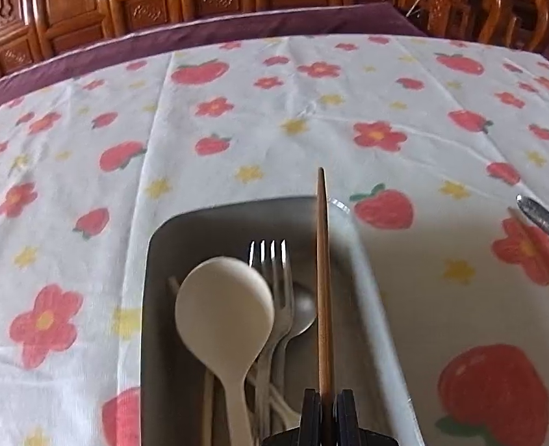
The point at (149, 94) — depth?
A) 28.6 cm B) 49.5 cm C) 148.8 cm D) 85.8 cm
B)

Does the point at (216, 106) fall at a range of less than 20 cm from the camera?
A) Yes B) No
B)

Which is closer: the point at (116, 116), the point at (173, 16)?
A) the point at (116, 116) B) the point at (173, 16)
A)

